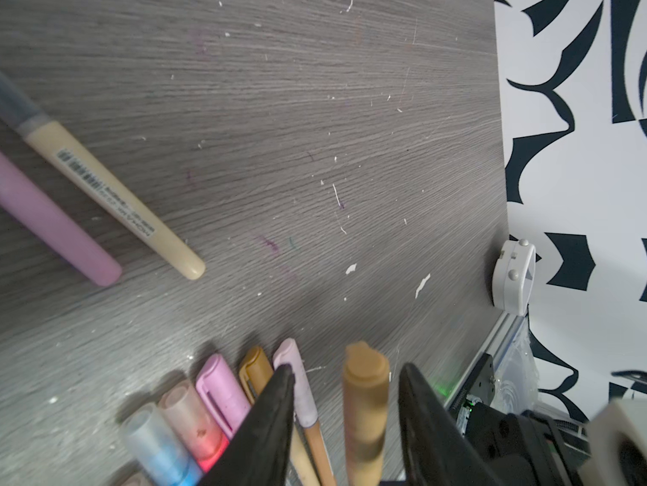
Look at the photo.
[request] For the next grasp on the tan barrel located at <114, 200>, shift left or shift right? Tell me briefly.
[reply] Left.
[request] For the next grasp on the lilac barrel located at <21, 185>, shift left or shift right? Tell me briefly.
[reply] Left.
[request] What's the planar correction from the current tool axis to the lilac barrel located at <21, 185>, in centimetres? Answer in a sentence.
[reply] It's 11.8 cm to the left and 5.0 cm up.
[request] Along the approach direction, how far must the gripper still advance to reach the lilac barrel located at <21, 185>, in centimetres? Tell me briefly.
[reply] 3.9 cm or so.
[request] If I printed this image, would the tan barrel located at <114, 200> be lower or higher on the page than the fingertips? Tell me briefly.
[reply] The tan barrel located at <114, 200> is higher in the image.
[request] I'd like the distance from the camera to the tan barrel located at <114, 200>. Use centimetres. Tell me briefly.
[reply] Somewhere near 12.1 cm.
